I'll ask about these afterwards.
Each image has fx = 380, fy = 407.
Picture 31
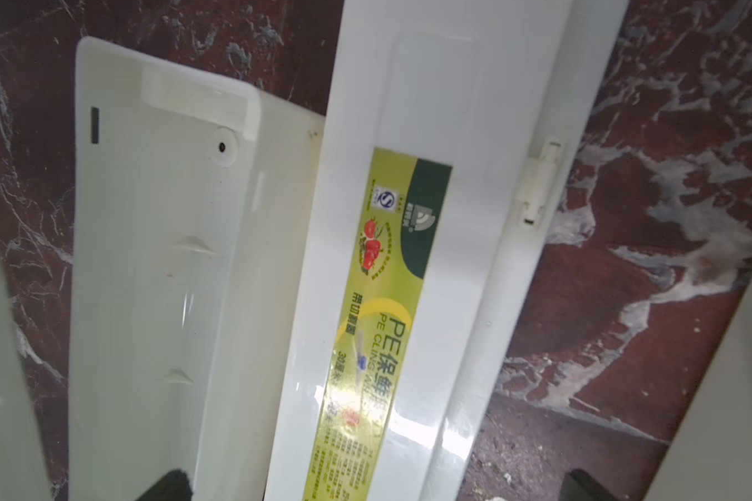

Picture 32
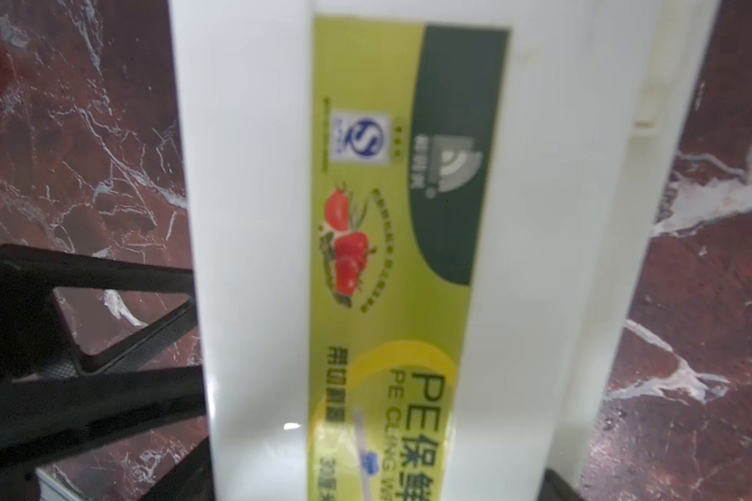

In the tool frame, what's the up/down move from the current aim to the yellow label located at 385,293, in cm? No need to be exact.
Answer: Up 5 centimeters.
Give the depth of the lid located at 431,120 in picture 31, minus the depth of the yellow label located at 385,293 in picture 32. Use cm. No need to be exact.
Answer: 6 centimeters.
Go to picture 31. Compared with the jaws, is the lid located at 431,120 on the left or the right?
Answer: Right.
